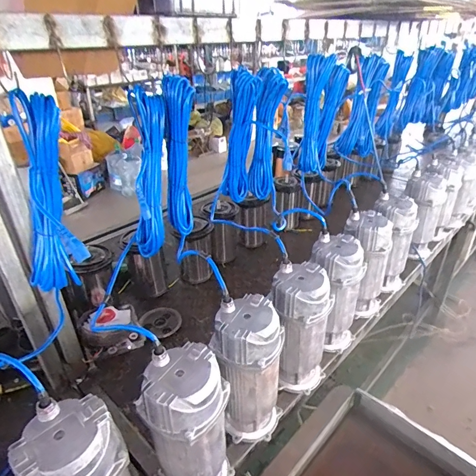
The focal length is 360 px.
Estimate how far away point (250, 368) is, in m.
0.68
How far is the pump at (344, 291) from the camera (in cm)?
94.6
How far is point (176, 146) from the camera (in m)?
0.83
